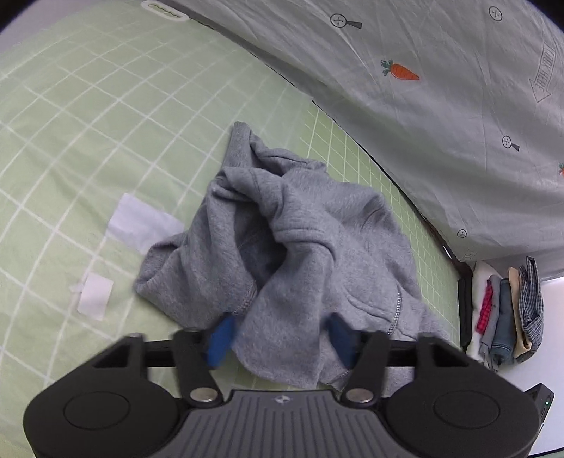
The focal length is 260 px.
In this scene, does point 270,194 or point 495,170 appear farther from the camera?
point 495,170

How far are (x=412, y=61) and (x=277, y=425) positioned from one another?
527mm

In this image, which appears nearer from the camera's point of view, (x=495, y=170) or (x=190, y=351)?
(x=190, y=351)

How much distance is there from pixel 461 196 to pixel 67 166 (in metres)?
0.729

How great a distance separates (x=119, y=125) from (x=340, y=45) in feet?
1.243

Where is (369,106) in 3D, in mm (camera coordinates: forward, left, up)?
(417, -167, 280)

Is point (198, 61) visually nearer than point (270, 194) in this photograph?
No

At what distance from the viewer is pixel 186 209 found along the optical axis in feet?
0.699

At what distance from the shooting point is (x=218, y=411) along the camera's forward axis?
0.054 metres

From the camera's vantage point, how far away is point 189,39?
28.1 cm

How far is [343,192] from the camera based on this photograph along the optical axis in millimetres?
239

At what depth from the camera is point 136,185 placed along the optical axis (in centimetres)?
18.8

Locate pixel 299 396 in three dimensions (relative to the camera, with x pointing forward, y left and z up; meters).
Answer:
(0.060, -0.005, -0.036)

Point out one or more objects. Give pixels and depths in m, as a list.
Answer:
- grey zip-up hoodie (310, 242): 0.138 m
- green grid mat (88, 123): 0.166 m

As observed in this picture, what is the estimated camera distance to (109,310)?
0.491 feet

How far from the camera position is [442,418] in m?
0.045

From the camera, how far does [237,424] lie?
50 mm

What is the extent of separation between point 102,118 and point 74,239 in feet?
0.397
